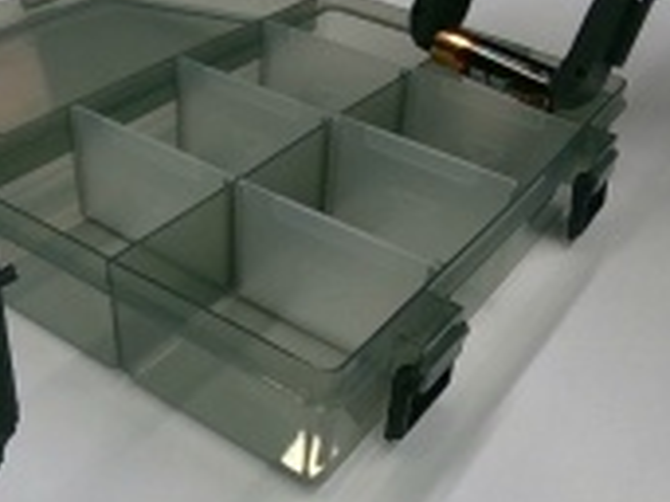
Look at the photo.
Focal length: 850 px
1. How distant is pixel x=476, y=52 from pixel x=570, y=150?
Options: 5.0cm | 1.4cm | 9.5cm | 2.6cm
5.0cm
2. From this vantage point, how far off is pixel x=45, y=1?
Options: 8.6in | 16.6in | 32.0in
16.6in
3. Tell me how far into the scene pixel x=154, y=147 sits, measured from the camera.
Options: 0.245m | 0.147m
0.245m
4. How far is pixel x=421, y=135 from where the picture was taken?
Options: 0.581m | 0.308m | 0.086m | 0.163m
0.308m
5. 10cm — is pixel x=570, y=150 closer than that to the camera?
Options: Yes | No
No
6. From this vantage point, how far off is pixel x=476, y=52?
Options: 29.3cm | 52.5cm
29.3cm
